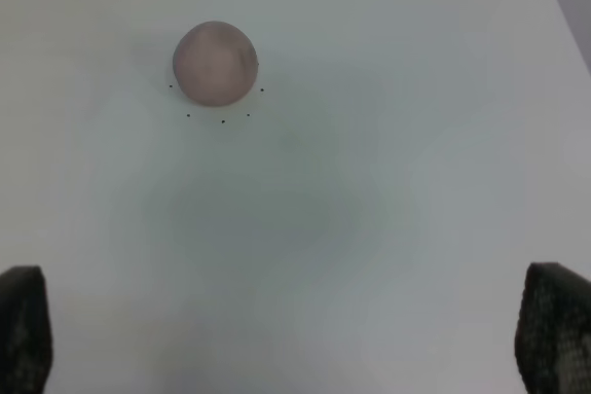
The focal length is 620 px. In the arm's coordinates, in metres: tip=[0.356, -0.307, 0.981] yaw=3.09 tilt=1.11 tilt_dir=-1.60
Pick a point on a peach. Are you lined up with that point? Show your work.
Peach: at (216, 63)
Going straight down, the gripper lands: below the image
Error right in the image ≈ -0.045 m
Error up in the image ≈ 0.292 m
Image right, in the arm's axes = (cos(yaw), sin(yaw)) = (cos(3.09), sin(3.09)) = (-0.999, 0.052)
Image up, in the arm's axes = (-sin(yaw), cos(yaw)) = (-0.052, -0.999)
Move = error right · image right + error up · image up = -0.045 · (-0.999, 0.052) + 0.292 · (-0.052, -0.999) = (0.030, -0.294) m
New position = tip + move = (0.356, -0.307) + (0.030, -0.294) = (0.386, -0.601) m
Length of the move = √(0.030² + (-0.294)²) = 0.296 m
Lined up (within 0.02 m)? 0.296 ≥ 0.02, so no
